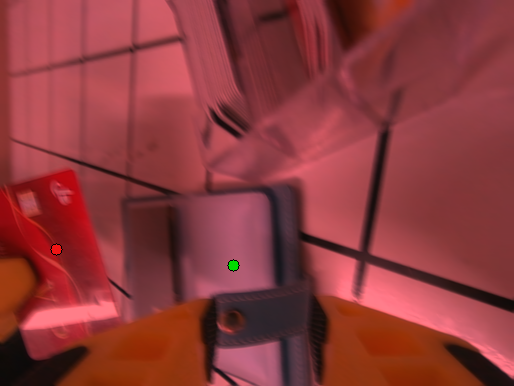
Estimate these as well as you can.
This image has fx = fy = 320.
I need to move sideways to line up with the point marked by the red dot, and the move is 9.7 cm left.
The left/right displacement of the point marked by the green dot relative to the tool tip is 1.5 cm left.
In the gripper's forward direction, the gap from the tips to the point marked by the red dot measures 5.4 cm.
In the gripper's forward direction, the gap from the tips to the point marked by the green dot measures 6.5 cm.
